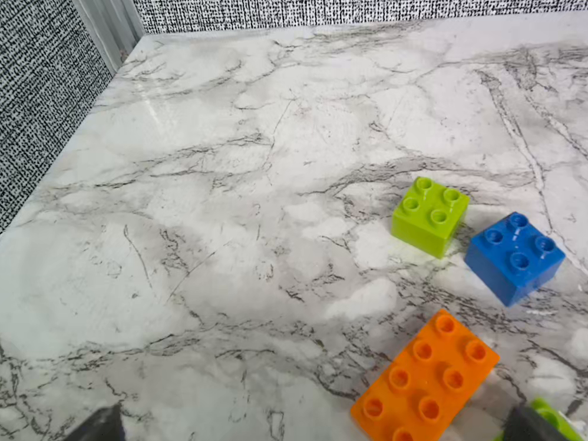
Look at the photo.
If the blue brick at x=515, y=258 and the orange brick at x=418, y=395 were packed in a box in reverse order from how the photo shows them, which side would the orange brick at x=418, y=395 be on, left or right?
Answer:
right
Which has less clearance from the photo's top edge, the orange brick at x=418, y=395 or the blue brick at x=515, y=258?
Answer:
the blue brick
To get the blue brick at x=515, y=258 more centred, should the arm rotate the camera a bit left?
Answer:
no
